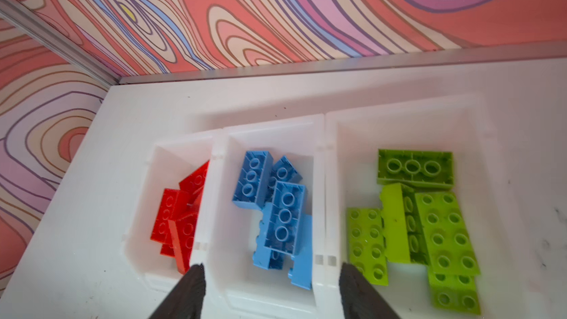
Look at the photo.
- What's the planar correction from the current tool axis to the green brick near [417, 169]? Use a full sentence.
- Aligning the claw with the green brick near [417, 169] in the end effector's frame takes 0.149 m right and 0.031 m down.
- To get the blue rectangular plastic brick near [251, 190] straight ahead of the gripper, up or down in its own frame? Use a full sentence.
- In gripper coordinates, the vertical direction toward the blue rectangular plastic brick near [251, 190] is down.
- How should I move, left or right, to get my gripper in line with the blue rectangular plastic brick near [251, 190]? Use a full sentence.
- To line up with the blue rectangular plastic brick near [251, 190], the gripper must shift left.
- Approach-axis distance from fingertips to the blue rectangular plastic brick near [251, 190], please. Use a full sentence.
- Only counting the approach direction, the blue rectangular plastic brick near [251, 190] is forward of the fingertip plane by 0.155 m.
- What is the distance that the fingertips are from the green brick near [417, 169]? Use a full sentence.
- The gap between the jaw tips and the green brick near [417, 169] is about 0.199 m.
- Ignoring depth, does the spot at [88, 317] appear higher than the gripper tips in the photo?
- No.
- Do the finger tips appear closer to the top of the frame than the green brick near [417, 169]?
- No.
